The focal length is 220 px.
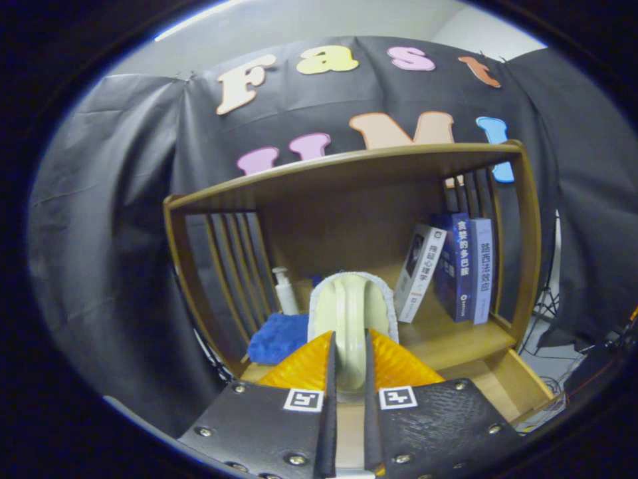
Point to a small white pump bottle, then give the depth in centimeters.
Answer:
[284,291], 55.6 centimeters

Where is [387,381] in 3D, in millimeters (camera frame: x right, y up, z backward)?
(26, -67, -68)

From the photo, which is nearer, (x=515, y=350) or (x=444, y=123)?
(x=515, y=350)

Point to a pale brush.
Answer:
(351, 313)

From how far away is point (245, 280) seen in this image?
47.4cm

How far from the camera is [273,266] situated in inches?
25.43

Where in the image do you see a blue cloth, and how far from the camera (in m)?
[276,336], 0.393 m

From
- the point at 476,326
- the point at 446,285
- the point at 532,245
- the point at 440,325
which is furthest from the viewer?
the point at 446,285

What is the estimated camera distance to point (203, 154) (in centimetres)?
66.2

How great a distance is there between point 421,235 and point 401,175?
170 mm

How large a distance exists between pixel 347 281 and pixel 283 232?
1.619 feet

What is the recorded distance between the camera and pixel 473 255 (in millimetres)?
333

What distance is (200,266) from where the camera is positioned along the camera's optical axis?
0.667m

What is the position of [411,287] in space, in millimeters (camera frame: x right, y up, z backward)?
(198, -119, -433)

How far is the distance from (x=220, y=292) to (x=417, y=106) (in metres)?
0.978

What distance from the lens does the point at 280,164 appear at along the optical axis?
0.624 metres

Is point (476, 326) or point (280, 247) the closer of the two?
point (476, 326)

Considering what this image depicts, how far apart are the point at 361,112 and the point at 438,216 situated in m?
0.441

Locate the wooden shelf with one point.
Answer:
[353,166]

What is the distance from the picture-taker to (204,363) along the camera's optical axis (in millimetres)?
585

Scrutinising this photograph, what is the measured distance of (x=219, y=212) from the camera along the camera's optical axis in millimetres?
424
